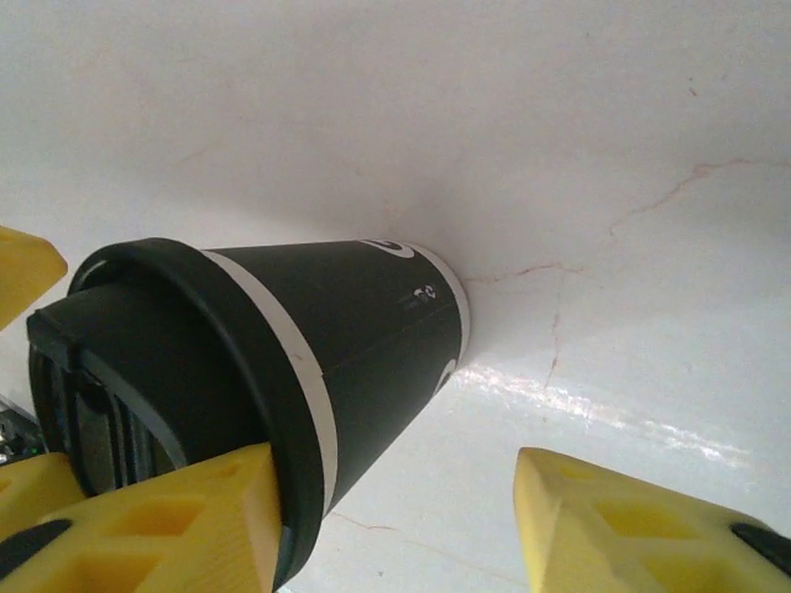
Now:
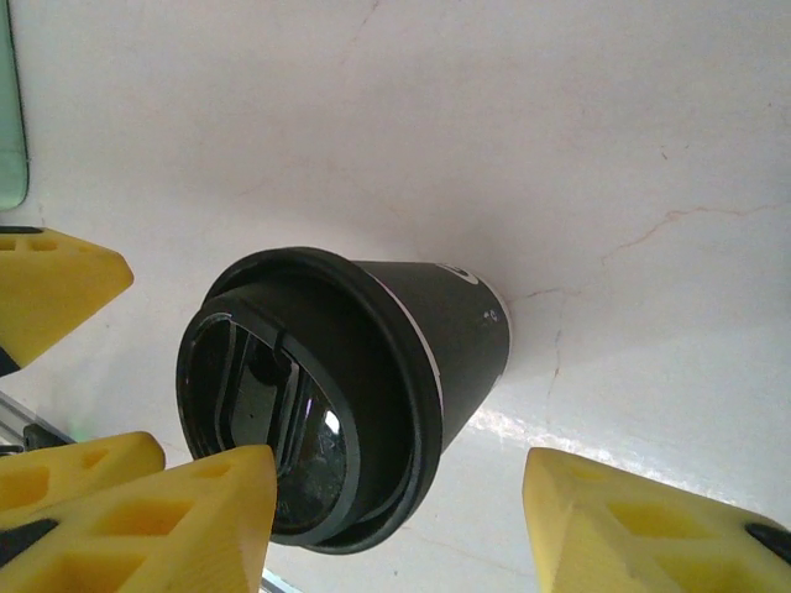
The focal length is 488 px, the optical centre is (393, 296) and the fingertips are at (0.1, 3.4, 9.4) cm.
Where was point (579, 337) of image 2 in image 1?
[582, 321]
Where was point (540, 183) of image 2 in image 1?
[533, 133]
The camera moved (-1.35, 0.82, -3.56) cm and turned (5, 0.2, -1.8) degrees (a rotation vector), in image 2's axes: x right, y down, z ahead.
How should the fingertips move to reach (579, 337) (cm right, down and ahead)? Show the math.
Match in image 1: (582, 321)
Lens distortion: small
Corrected for the turn = (582, 321) rotated by (-5, -0.2, 1.8) degrees = (580, 370)
Disparity in y = 370 − 337 = 33 px
Pixels from centre = 370 − 296 = 74 px
Depth = (focal length × move down − pixels from centre × move ahead) ÷ disparity = (488 × 0.82 − 74 × (-3.56)) ÷ 33 = (400.16 − (-263.44)) ÷ 33 = 663.6 ÷ 33 = 20.1 cm
Right of the camera = (x − centre x) × depth ÷ focal length = (579 − 393) × 20.1 ÷ 488 = 7.7 cm
Down from the camera = (y − centre y) × depth ÷ focal length = (337 − 296) × 20.1 ÷ 488 = 1.7 cm
Offset = (right, down, depth) − fingertips = (7.7, 1.7, 20.1) − (0.1, 3.4, 9.4) = (7.6, -1.7, 10.7) cm
Between the fingers? no
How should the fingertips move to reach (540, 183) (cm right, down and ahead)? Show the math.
Match in image 1: (533, 133)
Lens distortion: small
Corrected for the turn = (533, 133) rotated by (-5, -0.2, 1.8) degrees = (532, 184)
Disparity in x = 532 − 540 = -8 px, too small to triangulate
Depth by eye ≈ 19.9 cm
Right of the camera = (x − centre x) × depth ÷ focal length = (540 − 393) × 19.9 ÷ 488 = 6.0 cm
Down from the camera = (y − centre y) × depth ÷ focal length = (183 − 296) × 19.9 ÷ 488 = -4.6 cm
Offset = (right, down, depth) − fingertips = (6.0, -4.6, 19.9) − (0.1, 3.4, 9.4) = (5.9, -8.0, 10.5) cm
Between the fingers? no
